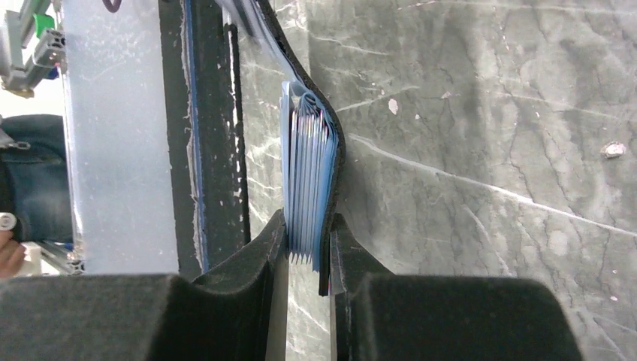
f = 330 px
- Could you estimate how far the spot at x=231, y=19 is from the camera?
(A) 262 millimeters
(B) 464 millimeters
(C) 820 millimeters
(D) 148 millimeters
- A
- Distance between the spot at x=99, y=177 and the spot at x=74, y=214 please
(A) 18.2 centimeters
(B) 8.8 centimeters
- A
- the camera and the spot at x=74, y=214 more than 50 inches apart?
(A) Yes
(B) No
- B
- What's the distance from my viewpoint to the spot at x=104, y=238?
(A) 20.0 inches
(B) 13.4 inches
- A
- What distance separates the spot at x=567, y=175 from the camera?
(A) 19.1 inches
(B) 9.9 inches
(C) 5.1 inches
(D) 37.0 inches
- C
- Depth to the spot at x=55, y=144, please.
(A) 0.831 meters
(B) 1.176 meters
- A
